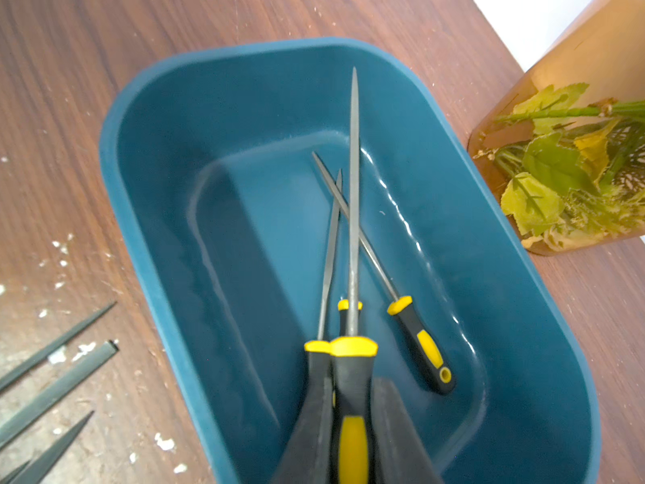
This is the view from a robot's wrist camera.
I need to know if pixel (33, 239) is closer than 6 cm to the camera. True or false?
False.
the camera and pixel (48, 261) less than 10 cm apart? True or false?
False.
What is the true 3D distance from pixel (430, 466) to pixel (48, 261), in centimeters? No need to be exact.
19
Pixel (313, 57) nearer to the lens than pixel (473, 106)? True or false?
True.
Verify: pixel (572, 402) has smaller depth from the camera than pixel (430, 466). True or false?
False.
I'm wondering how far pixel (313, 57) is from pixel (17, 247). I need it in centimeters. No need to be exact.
18
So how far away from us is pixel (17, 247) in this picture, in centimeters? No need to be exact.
15
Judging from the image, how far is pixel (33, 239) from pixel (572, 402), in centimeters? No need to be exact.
29
